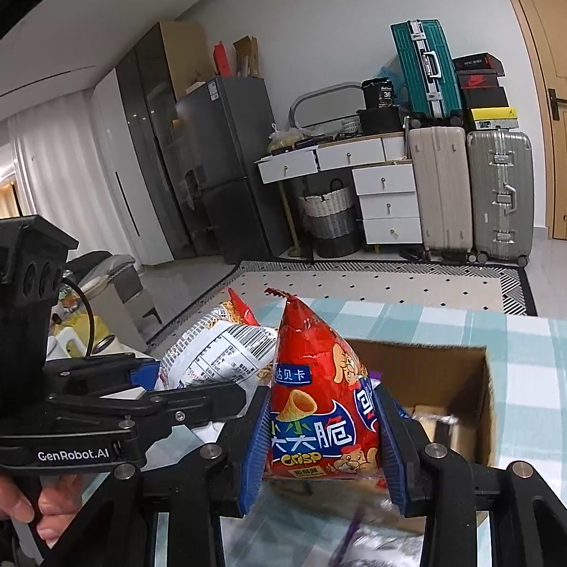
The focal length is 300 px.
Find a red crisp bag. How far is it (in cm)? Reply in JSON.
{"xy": [322, 404], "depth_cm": 10.0}
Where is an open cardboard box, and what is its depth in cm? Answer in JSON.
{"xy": [463, 375], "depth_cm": 29.6}
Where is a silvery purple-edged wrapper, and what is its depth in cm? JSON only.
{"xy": [371, 559], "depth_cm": 18.2}
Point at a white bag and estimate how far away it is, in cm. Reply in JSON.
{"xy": [216, 355], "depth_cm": 15.8}
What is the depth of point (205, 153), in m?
1.97
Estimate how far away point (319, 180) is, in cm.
198.0
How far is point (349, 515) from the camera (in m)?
0.25
